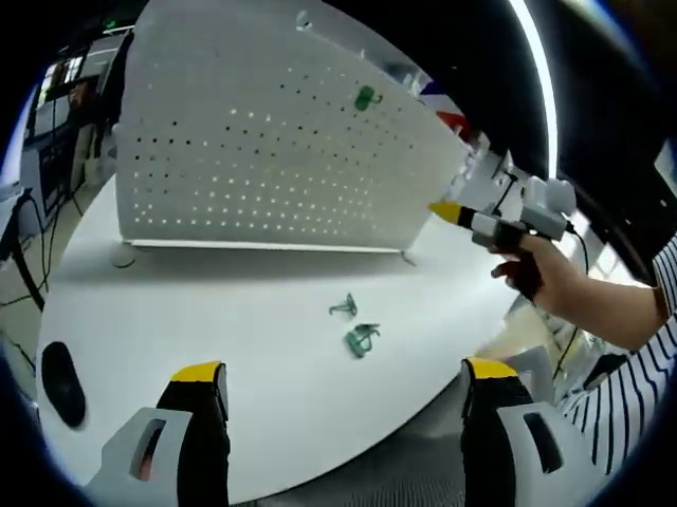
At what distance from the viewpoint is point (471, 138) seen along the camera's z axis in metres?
3.41

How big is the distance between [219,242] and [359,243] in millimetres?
320

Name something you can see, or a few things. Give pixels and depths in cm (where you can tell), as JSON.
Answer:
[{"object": "white tabletop", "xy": [243, 350], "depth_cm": 24.4}, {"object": "white perforated mounting plate", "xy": [264, 148], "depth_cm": 28.5}, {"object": "striped sleeve", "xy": [645, 370]}]

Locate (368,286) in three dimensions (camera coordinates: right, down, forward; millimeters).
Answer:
(56, 58, 461)

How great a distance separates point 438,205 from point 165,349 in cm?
39.6

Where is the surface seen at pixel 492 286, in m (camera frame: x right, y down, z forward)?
(0.683, 0.127, 0.846)

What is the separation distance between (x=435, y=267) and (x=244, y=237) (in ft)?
1.92

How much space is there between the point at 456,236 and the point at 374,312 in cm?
108.7

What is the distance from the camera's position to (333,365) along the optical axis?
0.28 meters

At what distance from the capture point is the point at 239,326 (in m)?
0.27

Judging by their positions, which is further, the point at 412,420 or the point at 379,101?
the point at 379,101

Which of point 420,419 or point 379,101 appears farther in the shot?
point 379,101

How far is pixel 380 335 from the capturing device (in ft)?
1.19

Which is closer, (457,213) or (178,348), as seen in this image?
(178,348)

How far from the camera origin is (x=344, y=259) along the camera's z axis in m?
0.50

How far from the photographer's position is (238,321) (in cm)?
27.1

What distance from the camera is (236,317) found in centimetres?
27.5

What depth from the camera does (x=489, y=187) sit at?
3.91 meters
